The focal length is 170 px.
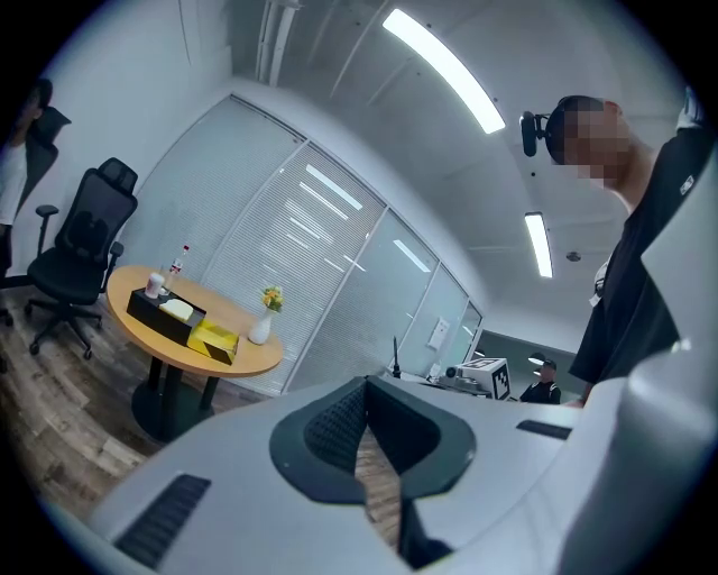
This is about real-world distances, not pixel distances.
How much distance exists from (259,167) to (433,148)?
2.088m

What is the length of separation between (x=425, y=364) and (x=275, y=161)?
3.154m

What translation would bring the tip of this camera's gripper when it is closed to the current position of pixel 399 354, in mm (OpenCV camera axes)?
(503, 811, 1991)

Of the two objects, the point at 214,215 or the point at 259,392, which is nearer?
the point at 214,215

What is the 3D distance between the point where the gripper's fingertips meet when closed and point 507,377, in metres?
0.247

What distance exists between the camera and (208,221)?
1078 millimetres

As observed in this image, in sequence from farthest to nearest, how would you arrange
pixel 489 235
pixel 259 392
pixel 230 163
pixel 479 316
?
pixel 479 316 > pixel 489 235 > pixel 259 392 > pixel 230 163

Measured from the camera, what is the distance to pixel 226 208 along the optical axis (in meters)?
1.135

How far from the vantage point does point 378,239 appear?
1805mm

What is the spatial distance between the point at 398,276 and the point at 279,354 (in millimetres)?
1521

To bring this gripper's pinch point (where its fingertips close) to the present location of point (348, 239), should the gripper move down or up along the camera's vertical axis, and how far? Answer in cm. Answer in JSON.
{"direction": "up", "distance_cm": 53.9}

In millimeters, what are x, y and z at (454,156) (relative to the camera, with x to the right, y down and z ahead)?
(1248, -1750, 1741)

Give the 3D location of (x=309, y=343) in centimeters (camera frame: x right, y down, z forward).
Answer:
(-49.9, 52.9, 155.3)

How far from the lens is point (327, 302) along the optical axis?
161.7 centimetres

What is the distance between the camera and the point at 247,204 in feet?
3.966

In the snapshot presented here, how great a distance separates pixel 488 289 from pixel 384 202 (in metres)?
2.954

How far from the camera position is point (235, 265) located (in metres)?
1.228

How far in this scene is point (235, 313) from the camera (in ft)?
3.233

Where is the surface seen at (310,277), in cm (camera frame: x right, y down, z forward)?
(-46.7, -9.6, 152.2)

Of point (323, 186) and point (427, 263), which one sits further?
point (427, 263)

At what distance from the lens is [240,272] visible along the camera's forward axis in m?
1.253

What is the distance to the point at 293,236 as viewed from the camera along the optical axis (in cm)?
142.2

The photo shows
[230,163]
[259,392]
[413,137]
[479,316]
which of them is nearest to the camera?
[230,163]

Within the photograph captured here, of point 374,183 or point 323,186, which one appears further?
point 374,183

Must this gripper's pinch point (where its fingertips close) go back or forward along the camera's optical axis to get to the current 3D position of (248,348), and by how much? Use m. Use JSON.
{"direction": "forward", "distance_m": 0.582}

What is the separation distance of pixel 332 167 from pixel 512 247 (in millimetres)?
3063

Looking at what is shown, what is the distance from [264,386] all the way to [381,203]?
2.297 meters
